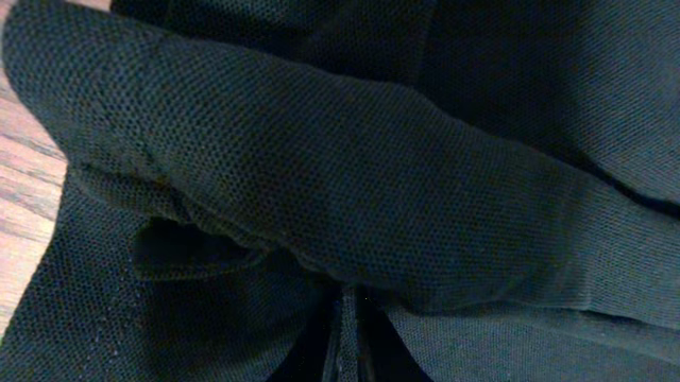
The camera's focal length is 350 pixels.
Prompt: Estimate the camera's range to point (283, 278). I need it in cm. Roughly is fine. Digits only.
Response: 9

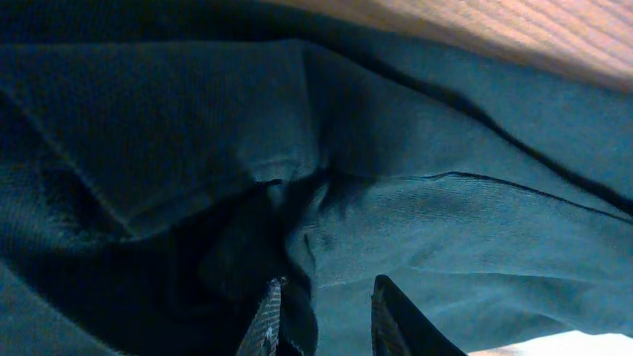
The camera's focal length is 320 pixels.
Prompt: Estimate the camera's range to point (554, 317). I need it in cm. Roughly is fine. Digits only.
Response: 23

